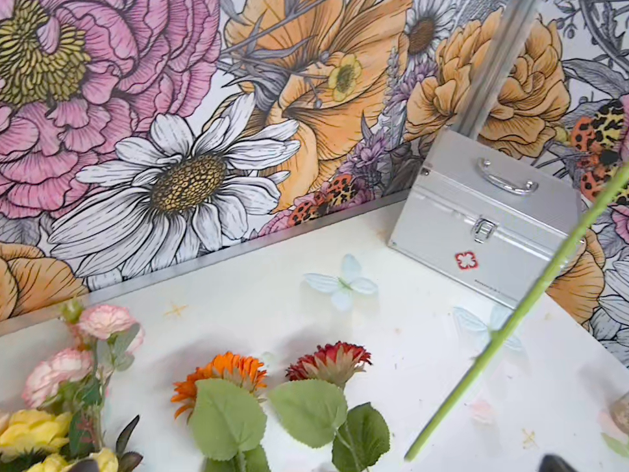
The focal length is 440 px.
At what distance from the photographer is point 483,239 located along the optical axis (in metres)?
0.68

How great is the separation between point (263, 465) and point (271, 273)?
10.82 inches

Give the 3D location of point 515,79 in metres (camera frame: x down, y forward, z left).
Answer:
(-0.266, 0.788, -0.365)

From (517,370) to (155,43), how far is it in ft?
2.03

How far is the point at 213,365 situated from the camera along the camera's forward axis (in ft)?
1.54

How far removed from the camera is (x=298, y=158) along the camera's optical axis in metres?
0.67

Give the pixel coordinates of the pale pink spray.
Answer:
(591, 224)

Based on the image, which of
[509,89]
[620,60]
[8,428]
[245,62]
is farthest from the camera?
[509,89]

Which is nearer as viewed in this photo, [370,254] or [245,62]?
[245,62]

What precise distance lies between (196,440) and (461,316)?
436mm

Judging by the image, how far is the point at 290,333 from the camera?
0.60 m

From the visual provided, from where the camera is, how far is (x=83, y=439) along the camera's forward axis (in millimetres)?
412

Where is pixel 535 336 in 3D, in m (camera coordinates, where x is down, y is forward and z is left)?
(0.152, 0.694, -0.355)

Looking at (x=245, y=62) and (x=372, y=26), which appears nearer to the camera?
(x=245, y=62)

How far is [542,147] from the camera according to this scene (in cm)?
77.8

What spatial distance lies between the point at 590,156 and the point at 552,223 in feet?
0.56

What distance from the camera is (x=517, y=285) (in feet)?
2.28

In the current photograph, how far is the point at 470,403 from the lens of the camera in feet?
1.91
